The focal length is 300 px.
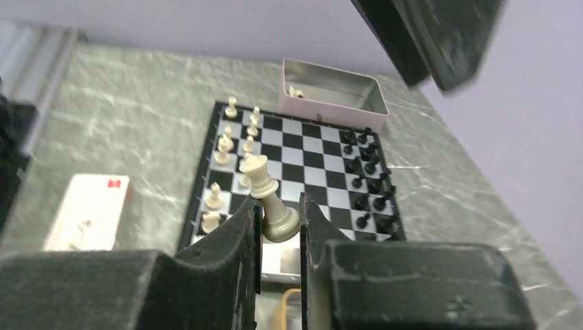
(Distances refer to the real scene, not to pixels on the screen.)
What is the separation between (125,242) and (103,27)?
1.355 ft

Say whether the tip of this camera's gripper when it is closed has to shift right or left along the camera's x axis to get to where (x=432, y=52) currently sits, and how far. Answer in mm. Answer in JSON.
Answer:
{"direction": "right", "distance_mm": 51}

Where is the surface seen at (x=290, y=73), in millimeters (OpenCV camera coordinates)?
(-12, -171, 569)

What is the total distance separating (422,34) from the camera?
0.097 metres

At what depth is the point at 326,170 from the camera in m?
0.437

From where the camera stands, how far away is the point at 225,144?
374 millimetres

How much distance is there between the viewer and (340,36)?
2.069ft

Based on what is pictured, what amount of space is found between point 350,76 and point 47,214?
1.680ft

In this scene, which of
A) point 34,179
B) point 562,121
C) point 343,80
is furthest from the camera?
point 343,80

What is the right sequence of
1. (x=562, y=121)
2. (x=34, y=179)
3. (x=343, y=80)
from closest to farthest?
(x=34, y=179) → (x=562, y=121) → (x=343, y=80)

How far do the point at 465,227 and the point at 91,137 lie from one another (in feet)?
1.817

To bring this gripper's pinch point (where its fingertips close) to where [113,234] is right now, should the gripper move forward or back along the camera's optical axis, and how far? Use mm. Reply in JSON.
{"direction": "forward", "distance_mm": 134}

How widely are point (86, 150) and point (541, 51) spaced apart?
0.695m

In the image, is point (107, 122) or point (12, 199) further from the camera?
point (107, 122)

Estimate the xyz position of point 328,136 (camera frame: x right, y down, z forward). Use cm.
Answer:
(5.1, -4.4, 48.7)

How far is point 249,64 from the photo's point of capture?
0.592 m

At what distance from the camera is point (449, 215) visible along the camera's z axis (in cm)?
46.9

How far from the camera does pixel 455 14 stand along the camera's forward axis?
0.094 metres

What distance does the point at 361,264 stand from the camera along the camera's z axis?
36 millimetres

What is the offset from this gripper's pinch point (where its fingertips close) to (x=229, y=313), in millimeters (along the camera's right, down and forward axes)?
(-10, 18, -77)

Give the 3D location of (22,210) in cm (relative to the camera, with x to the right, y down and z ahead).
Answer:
(-28.6, 4.9, 30.7)

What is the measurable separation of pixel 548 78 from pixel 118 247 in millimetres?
649

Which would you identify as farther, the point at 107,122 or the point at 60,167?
the point at 107,122

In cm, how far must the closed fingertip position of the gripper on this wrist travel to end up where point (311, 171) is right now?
27.9

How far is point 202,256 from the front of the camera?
71 mm

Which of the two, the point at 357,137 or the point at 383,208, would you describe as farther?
the point at 357,137
